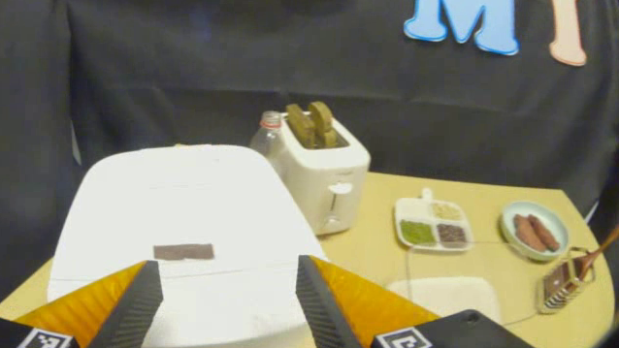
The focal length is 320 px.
depth from camera for pixel (x=354, y=84)
[centimeters] Roughly is fine. Spell it out.
seventy-five centimetres
Depth reading at pixel (x=29, y=224), in centimeters? Roughly is fine. Spell it out.
sixty-one centimetres
Could you figure out which of pixel (x=13, y=49) and pixel (x=115, y=20) is farther away?
pixel (x=115, y=20)
What's the depth of pixel (x=81, y=141) in this frame, in centimeters? Roughly is fine. Spell it out.
eighty-three centimetres
Work out how far pixel (x=379, y=175) is from the camera's viewpoint. [centimeters] Roughly is fine. Spell it out.
eighty-one centimetres
Compute the depth of pixel (x=193, y=26) in camera coordinates. [centimeters] Roughly is fine. Spell it out.
sixty-six centimetres
Can you estimate how far pixel (x=13, y=49) is from pixel (x=354, y=84), in centimeters? Roughly is fine. Spell it out.
ninety-one centimetres
Kindly provide the distance between pixel (x=379, y=175) and pixel (x=193, y=26). [centimeters] Roughly is fine. Spell it out.
sixty-six centimetres
